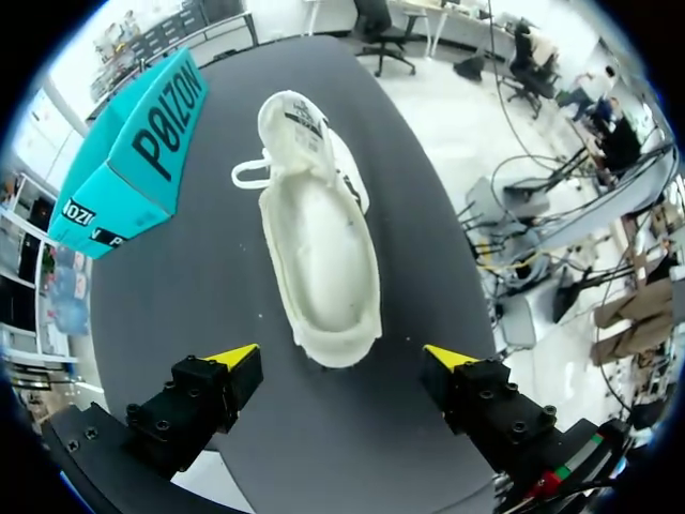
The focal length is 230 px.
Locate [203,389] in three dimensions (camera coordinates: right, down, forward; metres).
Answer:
(-0.047, 0.043, 0.057)

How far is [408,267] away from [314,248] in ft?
0.448

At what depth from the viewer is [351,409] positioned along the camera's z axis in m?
0.212

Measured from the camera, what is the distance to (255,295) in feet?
0.807

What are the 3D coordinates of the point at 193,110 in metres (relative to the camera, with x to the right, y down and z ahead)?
(-0.318, -0.322, 0.317)

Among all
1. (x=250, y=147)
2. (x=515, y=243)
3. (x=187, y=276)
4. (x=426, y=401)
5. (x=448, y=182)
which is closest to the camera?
(x=426, y=401)

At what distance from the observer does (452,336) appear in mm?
233

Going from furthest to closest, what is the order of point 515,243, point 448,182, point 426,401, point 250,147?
point 448,182, point 515,243, point 250,147, point 426,401

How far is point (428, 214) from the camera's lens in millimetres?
272

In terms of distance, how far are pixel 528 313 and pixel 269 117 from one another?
996 millimetres

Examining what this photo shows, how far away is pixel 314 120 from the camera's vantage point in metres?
0.144

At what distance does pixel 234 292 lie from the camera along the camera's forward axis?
24.6cm

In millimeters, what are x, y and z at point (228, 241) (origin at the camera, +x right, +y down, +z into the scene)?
(-148, -28, 264)

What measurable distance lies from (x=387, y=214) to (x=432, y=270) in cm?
8.7

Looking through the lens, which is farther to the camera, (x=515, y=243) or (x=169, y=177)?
(x=515, y=243)

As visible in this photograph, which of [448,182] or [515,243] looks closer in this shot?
[515,243]

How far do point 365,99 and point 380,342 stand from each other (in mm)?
402

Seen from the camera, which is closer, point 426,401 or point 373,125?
point 426,401

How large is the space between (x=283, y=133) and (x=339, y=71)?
414 mm

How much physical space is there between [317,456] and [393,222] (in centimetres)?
30.4

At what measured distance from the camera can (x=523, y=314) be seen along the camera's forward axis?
0.684 metres

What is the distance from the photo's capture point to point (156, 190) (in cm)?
23.0

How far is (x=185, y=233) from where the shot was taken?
26.7 cm
